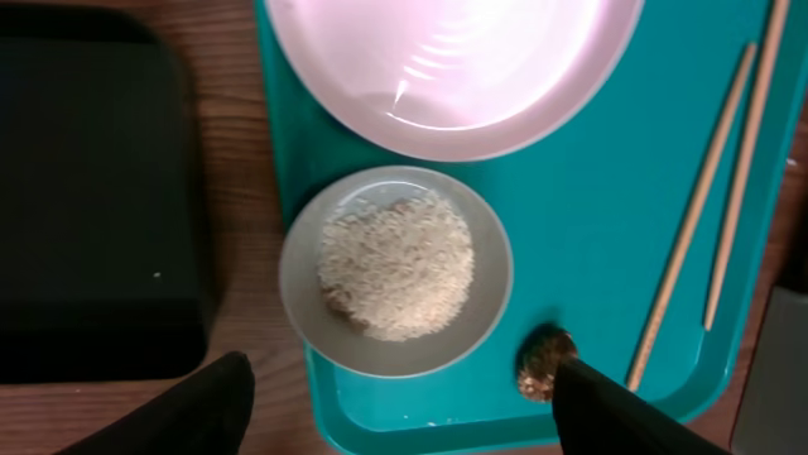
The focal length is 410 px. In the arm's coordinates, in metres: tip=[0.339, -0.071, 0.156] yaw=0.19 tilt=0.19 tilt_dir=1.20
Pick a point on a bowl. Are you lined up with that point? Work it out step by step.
Bowl: at (383, 185)
Spot straight below the gripper: (377, 209)
Offset right in the picture ~ 0.004 m
Offset up in the picture ~ 0.015 m
Picture right, in the arm's axes = (cos(yaw), sin(yaw)) = (cos(0.19), sin(0.19)) = (0.982, 0.189)
Picture up, in the arm's axes = (-sin(yaw), cos(yaw)) = (-0.189, 0.982)
Move = offset right * picture right + offset up * picture up = 0.004 * (0.982, 0.189) + 0.015 * (-0.189, 0.982) = (0.001, 0.015) m
Target = tip + move = (0.339, -0.071) + (0.001, 0.015) = (0.340, -0.056) m
Length of the move = sqrt(0.001**2 + 0.015**2) = 0.015 m
Lined up (within 0.02 m)? 0.015 < 0.02, so yes
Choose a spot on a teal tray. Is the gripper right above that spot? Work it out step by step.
Teal tray: at (587, 194)
Spot straight below the gripper: (377, 209)
Offset right in the picture ~ 0.133 m
Offset up in the picture ~ 0.007 m
Picture right, in the arm's axes = (cos(yaw), sin(yaw)) = (cos(0.19), sin(0.19)) = (0.982, 0.189)
Picture up, in the arm's axes = (-sin(yaw), cos(yaw)) = (-0.189, 0.982)
Move = offset right * picture right + offset up * picture up = 0.133 * (0.982, 0.189) + 0.007 * (-0.189, 0.982) = (0.129, 0.032) m
Target = tip + move = (0.339, -0.071) + (0.129, 0.032) = (0.468, -0.039) m
Length of the move = sqrt(0.129**2 + 0.032**2) = 0.133 m
Lined up (within 0.02 m)? 0.133 >= 0.02, so no
